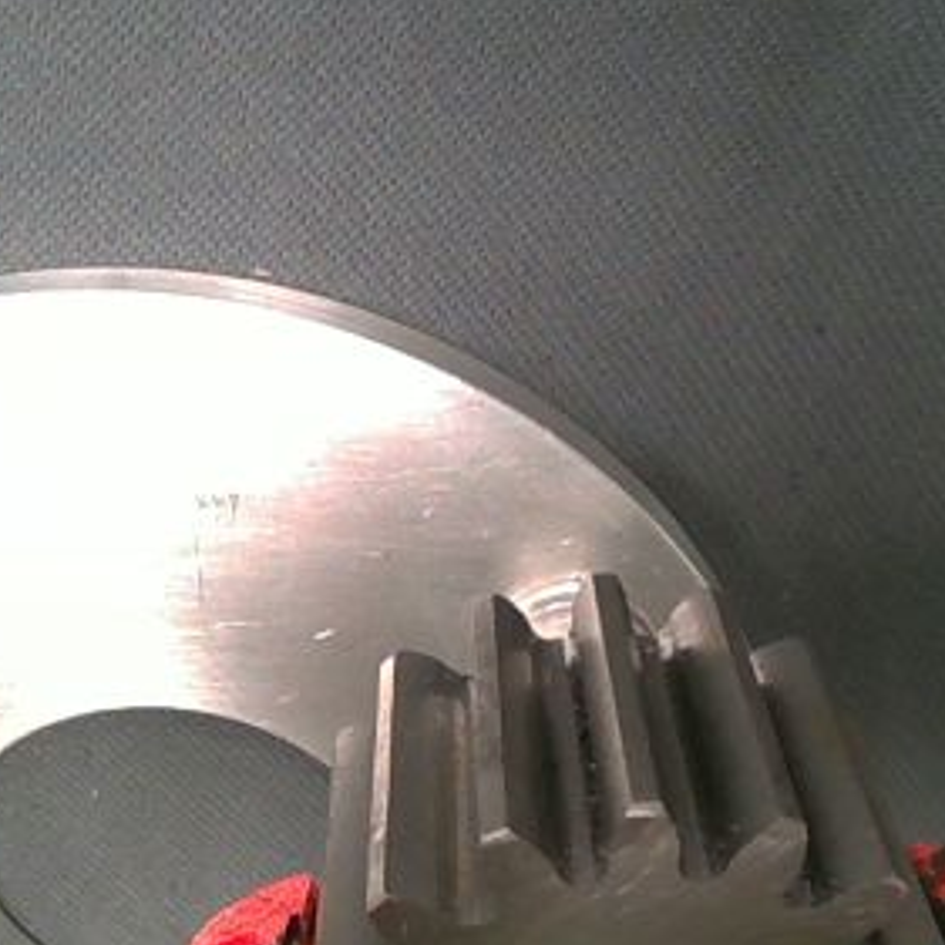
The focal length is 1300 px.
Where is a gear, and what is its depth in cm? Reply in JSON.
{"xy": [627, 936], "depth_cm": 7.8}
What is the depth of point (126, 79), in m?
0.110
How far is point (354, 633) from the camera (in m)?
0.129
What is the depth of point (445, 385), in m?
0.119
